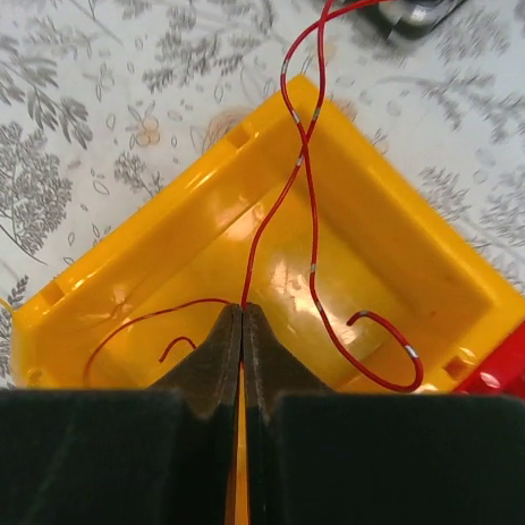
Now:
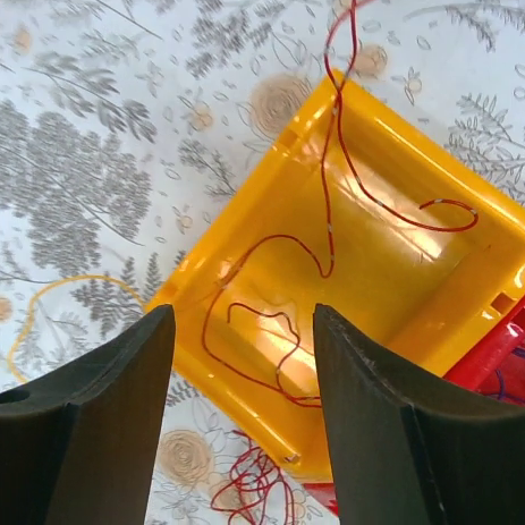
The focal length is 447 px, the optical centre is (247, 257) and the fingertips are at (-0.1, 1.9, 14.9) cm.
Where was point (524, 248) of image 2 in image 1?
[486, 312]
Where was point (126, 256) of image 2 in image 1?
[20, 274]
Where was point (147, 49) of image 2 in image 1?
[103, 50]
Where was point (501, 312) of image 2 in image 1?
[455, 378]
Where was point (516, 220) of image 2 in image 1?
[477, 276]
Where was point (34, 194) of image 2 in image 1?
out of view
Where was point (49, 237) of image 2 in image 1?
out of view
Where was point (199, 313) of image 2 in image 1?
[85, 343]
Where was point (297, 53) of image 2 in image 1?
[265, 90]
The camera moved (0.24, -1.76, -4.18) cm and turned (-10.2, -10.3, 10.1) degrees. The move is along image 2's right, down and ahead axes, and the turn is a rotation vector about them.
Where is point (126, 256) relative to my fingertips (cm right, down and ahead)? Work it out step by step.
Same point in image 1: (20, 274)
Lens distortion: small
Without the rotation = (20, 274) rotated by (10.2, 10.3, -10.1) degrees = (112, 226)
Disparity in y = 226 - 256 = -30 px
Pixels from centre = 226 - 257 = -31 px
Depth = (focal length * move down - pixels from centre * move ahead) / disparity = (447 * (-1.76) - (-31) * (-4.18)) / (-30) = (-786.72 - 129.58) / (-30) = -916.3 / (-30) = 30.5 cm
Right of the camera = (x - centre x) * depth / focal length = (126 - 247) * 30.5 / 447 = -8.3 cm
Down from the camera = (y - centre y) * depth / focal length = (256 - 257) * 30.5 / 447 = -0.1 cm
Offset = (right, down, depth) - fingertips = (-8.3, -0.1, 30.5) - (-0.1, 1.9, 14.9) = (-8.2, -2.0, 15.6) cm
Between the fingers? no
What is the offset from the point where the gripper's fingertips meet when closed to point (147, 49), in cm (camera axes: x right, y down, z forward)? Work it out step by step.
Same point in image 1: (103, 50)
Lens distortion: small
Without the rotation = (103, 50) rotated by (10.2, 10.3, -10.1) degrees = (136, -18)
Disparity in y = -18 - 49 = -67 px
Pixels from centre = -18 - 257 = -275 px
Depth = (focal length * move down - pixels from centre * move ahead) / disparity = (447 * (-1.76) - (-275) * (-4.18)) / (-67) = (-786.72 - 1149.5) / (-67) = -1936.22 / (-67) = 28.9 cm
Right of the camera: about -6.5 cm
Down from the camera: about -13.7 cm
Offset = (right, down, depth) - fingertips = (-6.5, -13.7, 28.9) - (-0.1, 1.9, 14.9) = (-6.4, -15.6, 14.0) cm
Between the fingers? no
